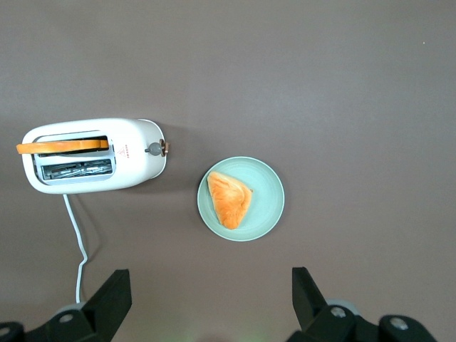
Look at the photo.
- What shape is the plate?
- Round
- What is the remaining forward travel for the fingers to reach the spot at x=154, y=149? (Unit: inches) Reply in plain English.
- Estimated 13.9 inches.
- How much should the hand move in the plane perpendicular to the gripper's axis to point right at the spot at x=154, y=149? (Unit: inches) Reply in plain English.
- Slide 5.2 inches to the left and 1.9 inches up.
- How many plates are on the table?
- One
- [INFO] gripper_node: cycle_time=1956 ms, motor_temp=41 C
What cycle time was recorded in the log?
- 1956 ms
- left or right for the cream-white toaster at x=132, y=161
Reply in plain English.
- Going by the photo, left.
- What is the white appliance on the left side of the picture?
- A toaster
